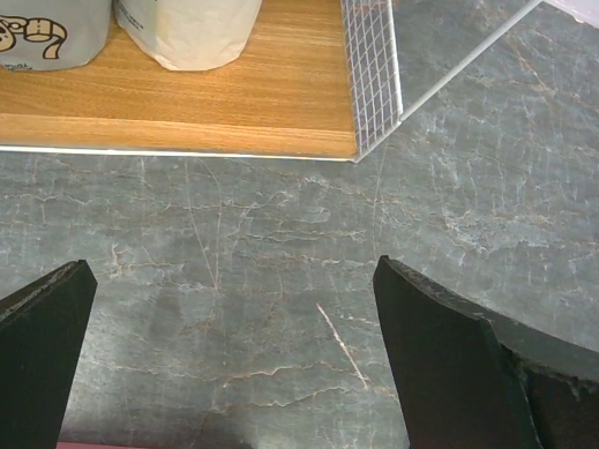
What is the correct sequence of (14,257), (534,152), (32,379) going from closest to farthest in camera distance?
1. (32,379)
2. (14,257)
3. (534,152)

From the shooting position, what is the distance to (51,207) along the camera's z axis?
323mm

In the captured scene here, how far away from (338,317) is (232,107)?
174mm

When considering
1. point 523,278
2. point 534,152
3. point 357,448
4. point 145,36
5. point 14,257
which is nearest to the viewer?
point 14,257

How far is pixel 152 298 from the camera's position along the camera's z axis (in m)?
0.332

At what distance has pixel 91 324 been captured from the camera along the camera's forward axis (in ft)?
1.035

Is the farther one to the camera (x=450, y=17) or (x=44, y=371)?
(x=450, y=17)

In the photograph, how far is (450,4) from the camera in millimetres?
478

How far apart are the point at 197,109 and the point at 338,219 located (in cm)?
13.6

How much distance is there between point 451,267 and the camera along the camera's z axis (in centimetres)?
41.1

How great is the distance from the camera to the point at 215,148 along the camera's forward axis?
0.365 metres

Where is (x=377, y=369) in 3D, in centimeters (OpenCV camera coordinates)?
(5.5, 10.5, 37.1)

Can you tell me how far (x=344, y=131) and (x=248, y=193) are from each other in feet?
0.299

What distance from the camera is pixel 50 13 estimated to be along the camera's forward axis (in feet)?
0.893

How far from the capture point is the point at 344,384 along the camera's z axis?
1.185 ft

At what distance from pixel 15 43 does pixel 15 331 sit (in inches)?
10.47

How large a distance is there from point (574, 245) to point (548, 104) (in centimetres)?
13.2

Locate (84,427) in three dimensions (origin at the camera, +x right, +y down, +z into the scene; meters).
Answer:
(-0.135, 0.128, 0.301)

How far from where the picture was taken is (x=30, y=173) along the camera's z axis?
323 millimetres

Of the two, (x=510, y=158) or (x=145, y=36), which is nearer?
(x=145, y=36)

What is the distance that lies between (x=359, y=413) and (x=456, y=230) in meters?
0.165

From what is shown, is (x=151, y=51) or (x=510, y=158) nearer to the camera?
(x=151, y=51)

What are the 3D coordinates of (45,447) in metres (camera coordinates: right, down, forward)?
(-0.058, 0.051, 0.108)
